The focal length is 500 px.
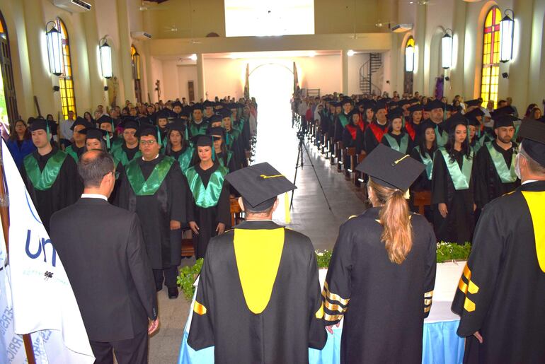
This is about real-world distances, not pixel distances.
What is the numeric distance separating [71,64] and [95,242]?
1521 centimetres

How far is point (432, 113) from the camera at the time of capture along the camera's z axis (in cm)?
868

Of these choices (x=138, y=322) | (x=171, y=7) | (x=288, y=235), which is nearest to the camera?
(x=288, y=235)

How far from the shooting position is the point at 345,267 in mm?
2748

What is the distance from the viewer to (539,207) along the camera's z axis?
9.16ft

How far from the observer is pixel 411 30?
74.7ft

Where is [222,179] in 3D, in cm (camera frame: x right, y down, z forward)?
(-57, -2, 573)

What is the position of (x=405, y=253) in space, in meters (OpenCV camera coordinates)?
(0.70, 0.38, 2.64)

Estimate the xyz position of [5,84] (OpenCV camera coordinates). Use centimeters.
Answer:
(-635, -232, 1188)

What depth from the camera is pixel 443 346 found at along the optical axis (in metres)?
3.32

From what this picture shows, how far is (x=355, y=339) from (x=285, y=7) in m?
33.9

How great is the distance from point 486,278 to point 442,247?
4.31ft

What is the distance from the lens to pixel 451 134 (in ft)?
19.5

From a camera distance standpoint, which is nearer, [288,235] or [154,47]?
[288,235]

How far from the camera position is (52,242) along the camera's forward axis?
2.94 metres

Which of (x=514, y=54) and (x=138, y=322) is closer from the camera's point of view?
(x=138, y=322)

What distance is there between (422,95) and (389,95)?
5.64m

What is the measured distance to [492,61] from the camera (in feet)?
51.9

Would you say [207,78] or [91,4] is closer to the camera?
[91,4]

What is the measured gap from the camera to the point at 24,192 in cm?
248

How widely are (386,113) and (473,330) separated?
8.11 metres

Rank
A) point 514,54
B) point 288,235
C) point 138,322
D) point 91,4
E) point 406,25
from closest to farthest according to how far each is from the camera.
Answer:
point 288,235
point 138,322
point 514,54
point 91,4
point 406,25

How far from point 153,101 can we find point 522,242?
994 inches
